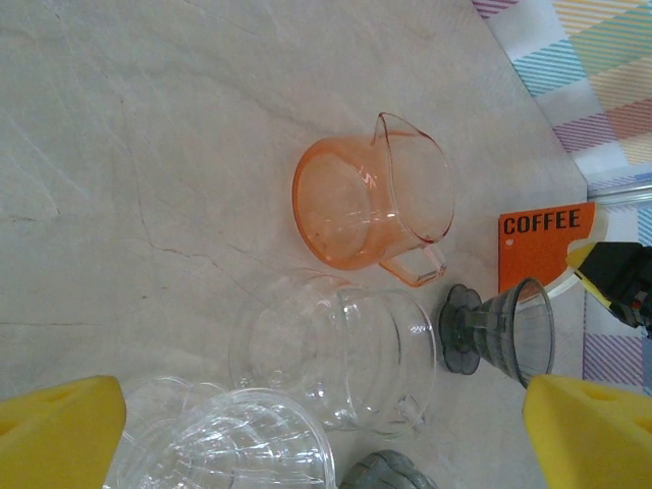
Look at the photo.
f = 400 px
Q: Could you tell me how far apart the spot at pixel (154, 226) and the spot at pixel (209, 102) really are? Give it in cm.
A: 9.0 centimeters
Q: Report the depth value at the spot at pixel (154, 226). Give it in cm.
A: 22.7 centimeters
Q: Depth estimate for the spot at pixel (99, 35), please. Give it in cm.
A: 21.5 centimeters
Q: How much distance separates the camera from the spot at pixel (209, 433)? Give it in cm.
A: 22.3 centimeters
Q: Let me know how far beyond the spot at pixel (549, 455) the spot at pixel (376, 150) sits along the viewing direction. Give it in cm.
A: 16.6 centimeters
Q: Tell me the distance from the viewpoint to the spot at pixel (209, 102). Give it in cm.
A: 25.7 centimeters
